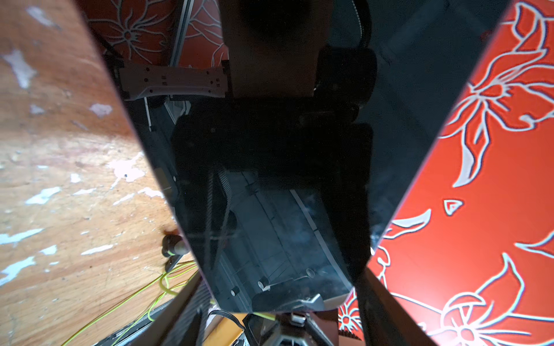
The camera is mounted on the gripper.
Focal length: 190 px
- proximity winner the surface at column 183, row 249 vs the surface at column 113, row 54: The surface at column 113, row 54
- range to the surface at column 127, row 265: 15 cm
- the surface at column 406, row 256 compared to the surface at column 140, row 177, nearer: The surface at column 140, row 177
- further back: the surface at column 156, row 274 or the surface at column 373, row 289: The surface at column 156, row 274
